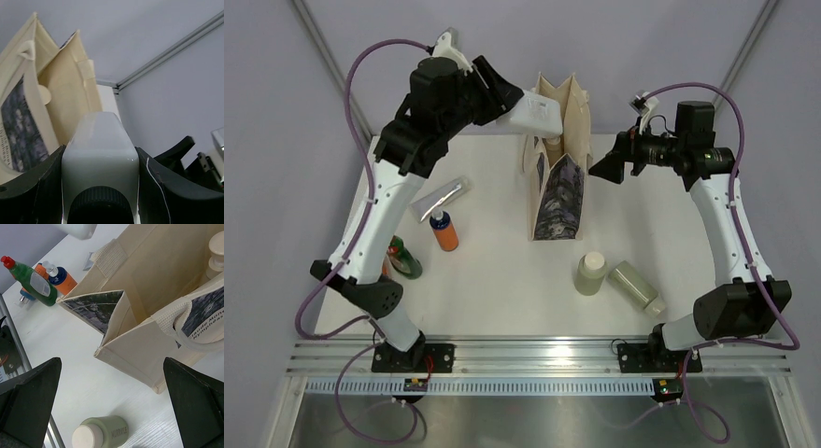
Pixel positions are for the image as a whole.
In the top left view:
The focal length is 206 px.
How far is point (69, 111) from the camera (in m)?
0.455
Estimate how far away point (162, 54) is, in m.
0.827
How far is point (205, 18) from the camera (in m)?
0.678
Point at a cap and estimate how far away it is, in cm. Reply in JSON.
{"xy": [100, 220], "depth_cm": 9.6}
